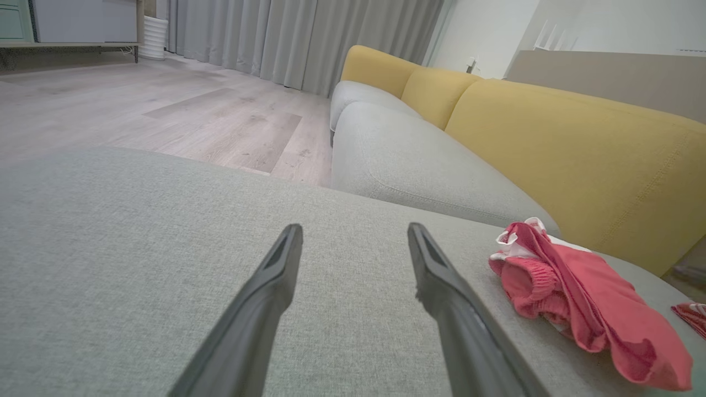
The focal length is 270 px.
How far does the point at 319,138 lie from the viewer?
1859 millimetres

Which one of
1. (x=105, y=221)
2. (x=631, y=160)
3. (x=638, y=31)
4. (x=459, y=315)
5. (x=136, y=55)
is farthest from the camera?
(x=136, y=55)

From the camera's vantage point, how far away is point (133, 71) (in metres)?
1.98

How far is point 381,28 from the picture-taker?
123.52 inches

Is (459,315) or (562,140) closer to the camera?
(459,315)

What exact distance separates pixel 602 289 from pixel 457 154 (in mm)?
707

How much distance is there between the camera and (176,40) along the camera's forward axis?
302.7cm

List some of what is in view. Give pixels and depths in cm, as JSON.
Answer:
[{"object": "sofa", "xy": [579, 148], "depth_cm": 74.1}, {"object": "pale wood floor", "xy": [165, 110], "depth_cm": 148.6}]

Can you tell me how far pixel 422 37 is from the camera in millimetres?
3214

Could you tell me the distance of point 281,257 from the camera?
0.279ft

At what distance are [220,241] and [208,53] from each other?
150.59 inches

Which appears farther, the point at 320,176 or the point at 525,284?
the point at 320,176

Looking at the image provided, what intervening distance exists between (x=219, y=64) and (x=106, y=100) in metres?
2.21

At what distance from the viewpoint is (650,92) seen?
0.84 metres

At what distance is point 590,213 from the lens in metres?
0.67

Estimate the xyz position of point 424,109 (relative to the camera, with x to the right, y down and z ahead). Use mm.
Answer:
(520, -731, 1941)

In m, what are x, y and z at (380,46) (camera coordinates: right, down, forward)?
(0.330, -1.987, 3.219)

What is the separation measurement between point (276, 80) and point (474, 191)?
10.925 feet
